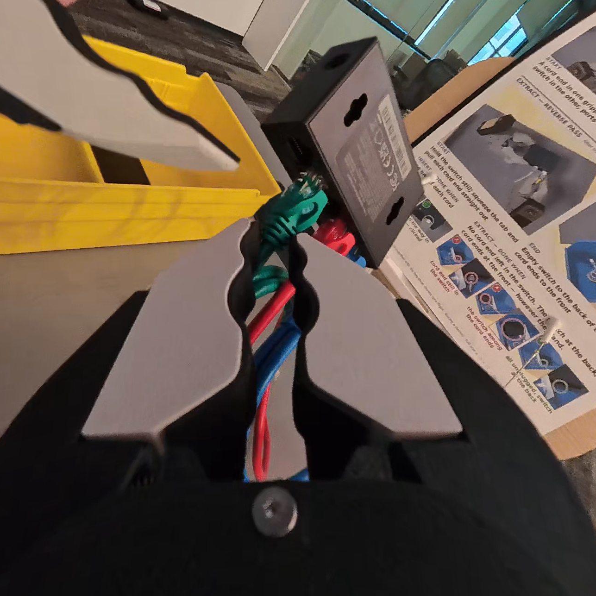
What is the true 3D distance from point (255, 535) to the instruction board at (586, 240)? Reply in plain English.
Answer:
It comes to 39.2 cm.
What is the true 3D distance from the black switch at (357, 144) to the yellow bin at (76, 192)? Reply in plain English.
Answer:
It comes to 22.4 cm.
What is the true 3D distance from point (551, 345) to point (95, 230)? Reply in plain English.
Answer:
It comes to 41.9 cm.
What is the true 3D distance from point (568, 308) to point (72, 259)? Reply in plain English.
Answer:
It comes to 44.7 cm.
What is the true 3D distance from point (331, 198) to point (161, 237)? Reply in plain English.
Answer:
It comes to 29.4 cm.
